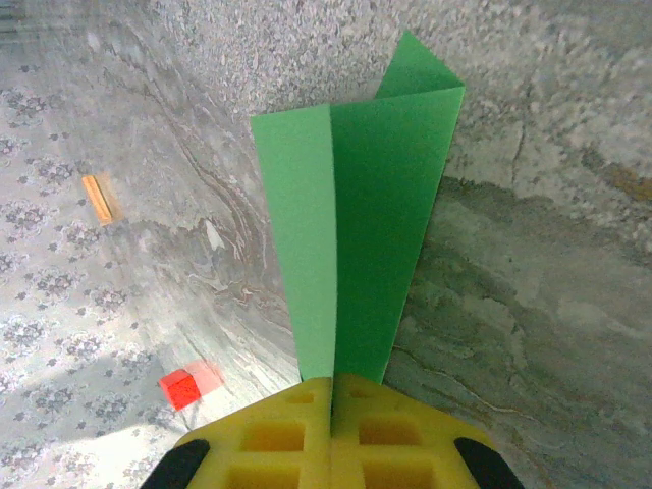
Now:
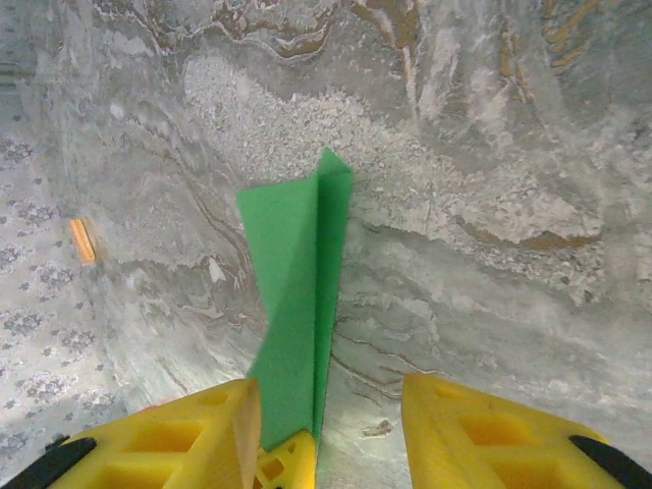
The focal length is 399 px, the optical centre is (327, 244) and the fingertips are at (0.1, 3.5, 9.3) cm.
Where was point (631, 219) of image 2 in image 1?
out of view
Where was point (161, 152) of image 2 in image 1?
[140, 88]
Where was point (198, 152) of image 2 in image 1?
[174, 81]
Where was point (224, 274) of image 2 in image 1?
[223, 241]
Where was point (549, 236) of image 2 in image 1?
out of view
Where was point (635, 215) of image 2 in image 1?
out of view
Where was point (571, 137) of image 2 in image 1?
out of view
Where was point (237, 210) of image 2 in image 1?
[226, 157]
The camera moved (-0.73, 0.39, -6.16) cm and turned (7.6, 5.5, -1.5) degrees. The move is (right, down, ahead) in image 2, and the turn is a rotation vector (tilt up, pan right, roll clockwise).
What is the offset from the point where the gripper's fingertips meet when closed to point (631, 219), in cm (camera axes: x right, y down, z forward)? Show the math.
Match in image 1: out of view, so can't triangulate
Estimated depth ≈ 9.5 cm
Right of the camera = (x − centre x) × depth ÷ focal length = (631 − 327) × 9.5 ÷ 399 = 7.2 cm
Down from the camera = (y − centre y) × depth ÷ focal length = (219 − 244) × 9.5 ÷ 399 = -0.6 cm
Offset = (right, down, depth) − fingertips = (7.2, -0.6, 9.5) − (0.1, 3.5, 9.3) = (7.1, -4.1, 0.2) cm
Would closing now pinch that exact spot? no
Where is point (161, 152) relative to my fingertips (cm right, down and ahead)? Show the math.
Match in image 1: (140, 88)
Lens distortion: small
With the camera's turn undone = (140, 88) rotated by (-7.6, -5.5, 1.5) degrees = (104, 135)
Shift in x = 104 − 161 = -57 px
Pixels from centre = 104 − 327 = -223 px
Depth = (focal length × move right − pixels from centre × move ahead) ÷ shift = (399 × (-0.73) − (-223) × (-6.16)) ÷ (-57) = (-291.27 − 1373.68) ÷ (-57) = -1664.95 ÷ (-57) = 29.2 cm
Right of the camera = (x − centre x) × depth ÷ focal length = (161 − 327) × 29.2 ÷ 399 = -12.1 cm
Down from the camera = (y − centre y) × depth ÷ focal length = (152 − 244) × 29.2 ÷ 399 = -6.7 cm
Offset = (right, down, depth) − fingertips = (-12.1, -6.7, 29.2) − (0.1, 3.5, 9.3) = (-12.2, -10.2, 19.9) cm
Would closing now pinch that exact spot? no
